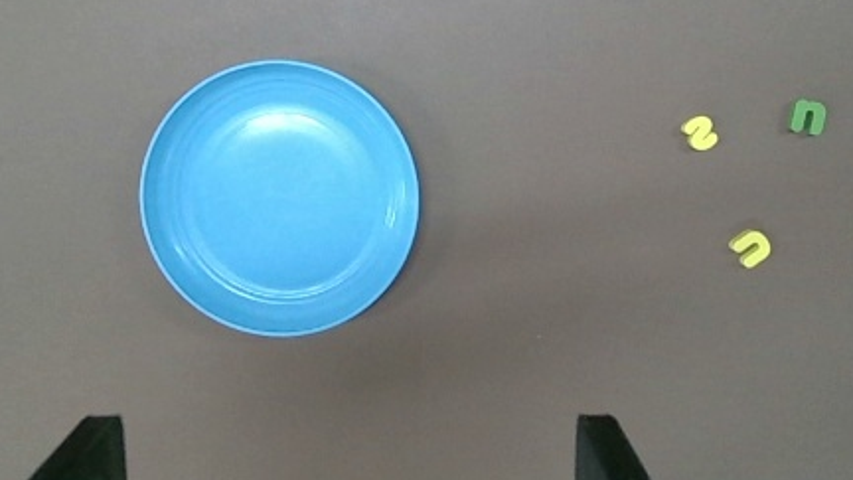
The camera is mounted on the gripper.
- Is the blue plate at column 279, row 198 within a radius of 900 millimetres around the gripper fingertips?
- Yes.
